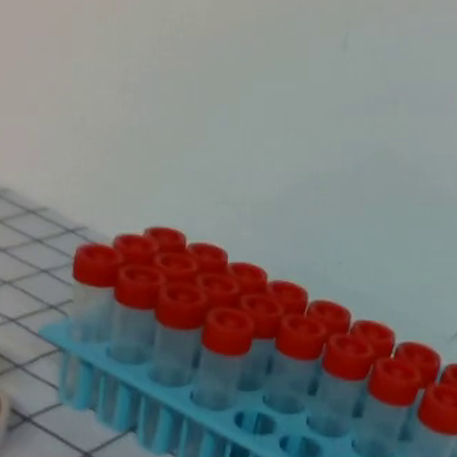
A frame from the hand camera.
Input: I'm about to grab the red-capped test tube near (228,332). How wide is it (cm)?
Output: approximately 2.3 cm
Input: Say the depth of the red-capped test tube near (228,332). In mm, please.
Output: approximately 464 mm
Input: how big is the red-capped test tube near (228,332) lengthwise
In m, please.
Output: approximately 0.059 m
